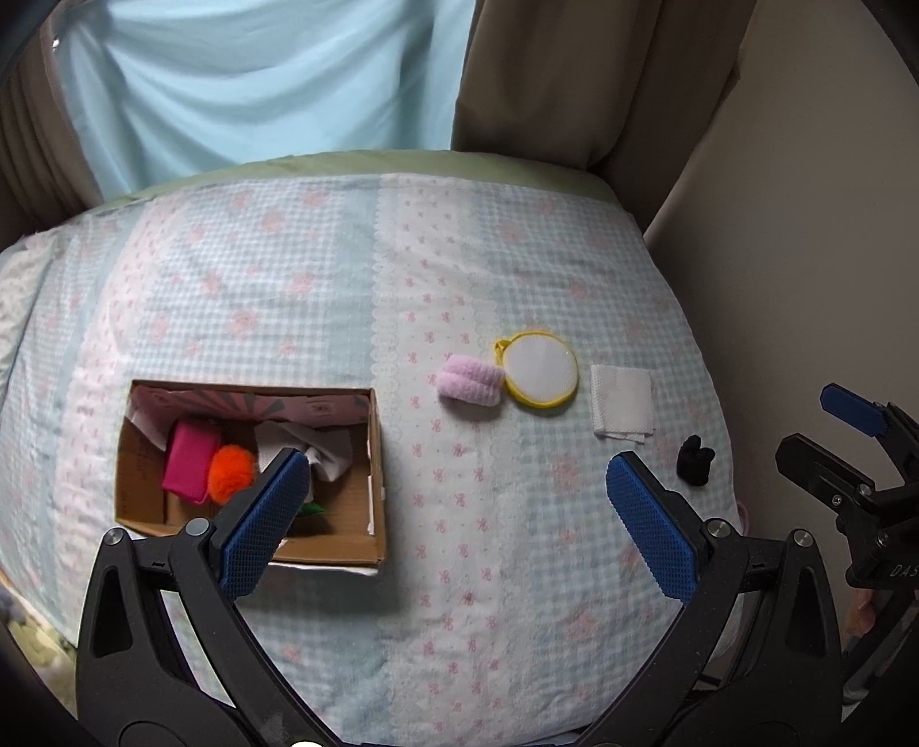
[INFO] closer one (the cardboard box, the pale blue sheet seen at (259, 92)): The cardboard box
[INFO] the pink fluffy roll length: 75 millimetres
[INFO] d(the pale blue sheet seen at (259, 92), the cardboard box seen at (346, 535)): 894 millimetres
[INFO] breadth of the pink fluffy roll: 51 millimetres
